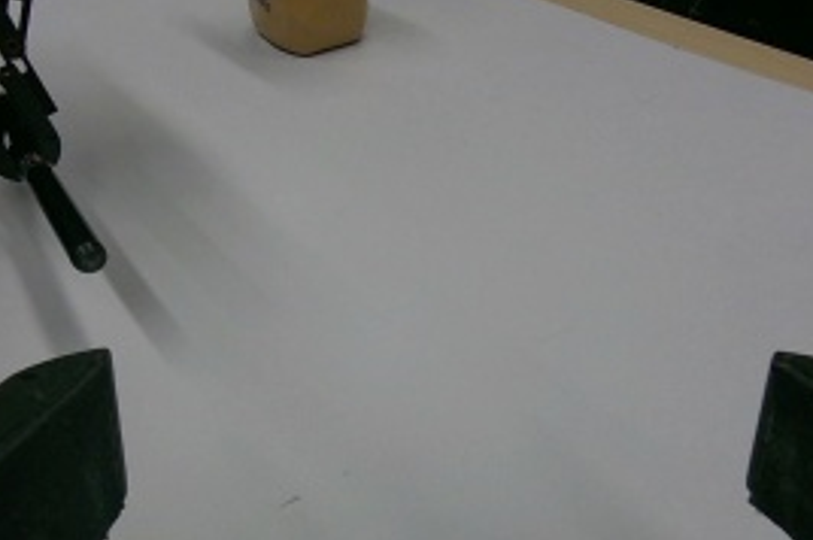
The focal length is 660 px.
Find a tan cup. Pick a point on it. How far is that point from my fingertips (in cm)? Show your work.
Where the fingertips would meet: pixel (430, 371), depth ≈ 11.2 cm
Tan cup: pixel (304, 1), depth ≈ 40.0 cm
Forward = object depth - fingertip depth = 40.0 - 11.2 = 28.8 cm
Right of the fingertips ≈ -5.3 cm
Down from the fingertips ≈ -20.8 cm
Distance = √(forward² + right² + down²) = √(28.8² + (-5.3)² + (-20.8)²) = 35.9 cm
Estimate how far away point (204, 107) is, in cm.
37.8
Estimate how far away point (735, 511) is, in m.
0.195
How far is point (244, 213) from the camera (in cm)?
30.5
